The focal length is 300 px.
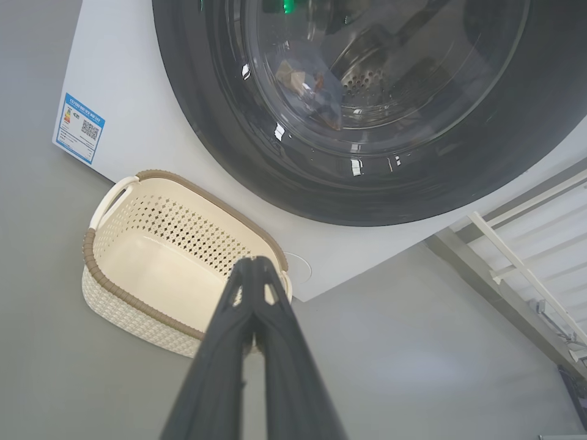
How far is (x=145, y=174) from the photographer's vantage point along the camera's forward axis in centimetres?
42.1

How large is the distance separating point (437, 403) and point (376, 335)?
247 millimetres

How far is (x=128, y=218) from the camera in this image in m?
0.47

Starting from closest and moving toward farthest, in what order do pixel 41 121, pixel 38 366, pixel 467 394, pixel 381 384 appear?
pixel 38 366 → pixel 41 121 → pixel 381 384 → pixel 467 394

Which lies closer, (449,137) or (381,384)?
(449,137)

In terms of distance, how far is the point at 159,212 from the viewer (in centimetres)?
50.1

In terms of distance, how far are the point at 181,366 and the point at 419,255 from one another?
1197 millimetres

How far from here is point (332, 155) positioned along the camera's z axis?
424mm

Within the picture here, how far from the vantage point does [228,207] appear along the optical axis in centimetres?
50.8

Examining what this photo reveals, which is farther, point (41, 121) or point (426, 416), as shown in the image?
point (426, 416)

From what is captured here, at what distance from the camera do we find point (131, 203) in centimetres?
43.8

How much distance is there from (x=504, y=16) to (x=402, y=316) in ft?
2.77

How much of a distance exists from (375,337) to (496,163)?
0.59 m

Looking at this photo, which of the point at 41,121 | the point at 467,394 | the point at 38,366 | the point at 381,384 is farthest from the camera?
the point at 467,394

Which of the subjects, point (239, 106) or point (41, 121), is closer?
point (239, 106)

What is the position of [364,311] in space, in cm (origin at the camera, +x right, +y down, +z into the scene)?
(19.3, 25.4, 85.4)

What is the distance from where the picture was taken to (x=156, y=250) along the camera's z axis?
0.52 m

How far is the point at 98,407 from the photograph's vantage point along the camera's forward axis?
342mm

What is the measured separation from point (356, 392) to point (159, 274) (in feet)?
1.59

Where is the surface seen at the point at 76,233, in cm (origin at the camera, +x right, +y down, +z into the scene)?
(-34.6, 2.2, 43.7)

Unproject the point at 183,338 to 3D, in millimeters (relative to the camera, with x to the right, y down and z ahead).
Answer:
(-137, 149, 359)

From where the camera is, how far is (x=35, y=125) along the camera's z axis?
482 millimetres

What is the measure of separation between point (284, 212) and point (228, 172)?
0.409ft
